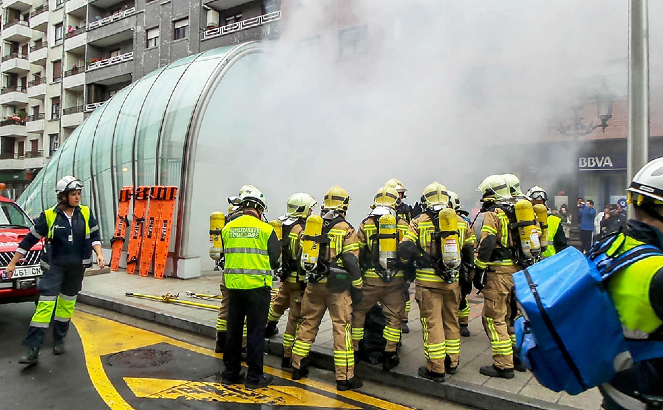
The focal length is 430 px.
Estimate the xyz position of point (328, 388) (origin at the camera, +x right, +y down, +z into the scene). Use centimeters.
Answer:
(-2, 154, 360)

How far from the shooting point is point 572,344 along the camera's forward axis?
4.56 feet

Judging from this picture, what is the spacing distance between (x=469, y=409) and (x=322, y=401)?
1114 mm

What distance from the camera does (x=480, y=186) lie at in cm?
406

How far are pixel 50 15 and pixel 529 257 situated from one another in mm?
33848

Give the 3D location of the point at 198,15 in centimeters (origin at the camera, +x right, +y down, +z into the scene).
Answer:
(-573, -818, 1856)

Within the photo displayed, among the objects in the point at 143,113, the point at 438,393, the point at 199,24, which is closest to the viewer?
the point at 438,393

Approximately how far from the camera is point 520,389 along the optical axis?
3.31 metres

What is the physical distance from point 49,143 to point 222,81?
2419cm

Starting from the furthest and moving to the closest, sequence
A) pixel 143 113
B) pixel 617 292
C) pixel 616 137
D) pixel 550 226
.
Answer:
1. pixel 143 113
2. pixel 616 137
3. pixel 550 226
4. pixel 617 292

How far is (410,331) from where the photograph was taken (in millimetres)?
4906

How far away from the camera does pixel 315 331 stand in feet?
12.5

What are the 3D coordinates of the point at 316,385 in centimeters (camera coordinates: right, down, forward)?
(-13, 154, 367)

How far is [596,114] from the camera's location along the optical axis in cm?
603

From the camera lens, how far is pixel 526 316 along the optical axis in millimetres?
1465

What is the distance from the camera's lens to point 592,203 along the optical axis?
9703 mm

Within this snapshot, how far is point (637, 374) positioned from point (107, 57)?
28.7 meters

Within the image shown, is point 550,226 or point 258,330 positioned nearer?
point 258,330

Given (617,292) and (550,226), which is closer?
(617,292)

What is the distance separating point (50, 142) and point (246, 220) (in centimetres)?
2928

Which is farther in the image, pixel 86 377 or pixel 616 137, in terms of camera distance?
pixel 616 137

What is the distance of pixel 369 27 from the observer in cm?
717

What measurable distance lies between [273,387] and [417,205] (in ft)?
10.4
